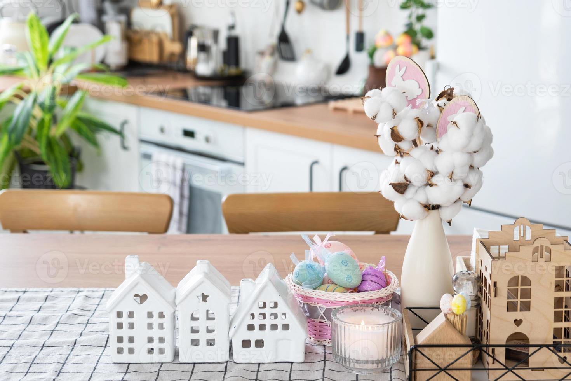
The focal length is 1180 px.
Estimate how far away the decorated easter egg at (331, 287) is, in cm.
152.3
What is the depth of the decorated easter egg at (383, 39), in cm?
339.5
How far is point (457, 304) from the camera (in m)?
1.419
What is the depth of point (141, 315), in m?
1.493
